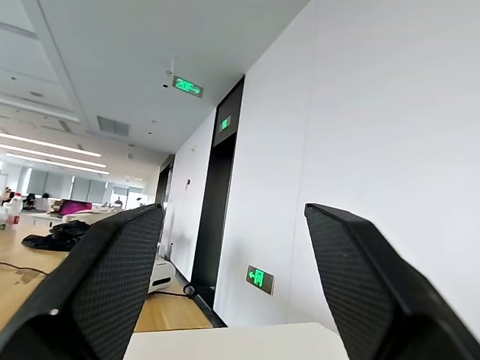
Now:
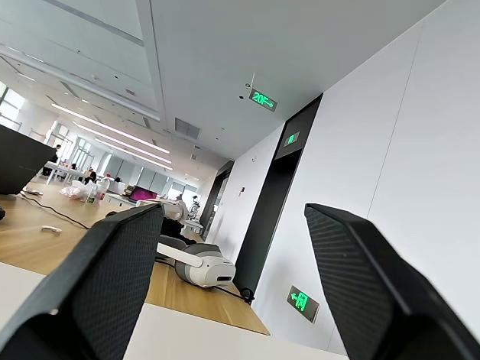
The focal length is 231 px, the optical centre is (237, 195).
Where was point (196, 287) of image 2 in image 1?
hidden
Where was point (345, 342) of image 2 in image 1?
on the gripper
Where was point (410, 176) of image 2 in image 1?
[329, 144]
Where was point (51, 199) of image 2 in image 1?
out of view
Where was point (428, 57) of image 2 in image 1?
[330, 28]
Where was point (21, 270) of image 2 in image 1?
out of view
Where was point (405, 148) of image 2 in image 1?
[322, 118]
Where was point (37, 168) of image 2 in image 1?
out of view
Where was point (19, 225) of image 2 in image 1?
out of view
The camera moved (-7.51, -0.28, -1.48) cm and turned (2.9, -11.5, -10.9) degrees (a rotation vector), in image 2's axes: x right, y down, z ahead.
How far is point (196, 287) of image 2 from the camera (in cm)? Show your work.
Match in image 1: hidden, so can't triangulate
Depth by eye ≈ 59.2 cm
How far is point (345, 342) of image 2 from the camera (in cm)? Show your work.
Match in image 1: it moves with the camera, so can't triangulate
Depth by eye ≈ 7.3 cm
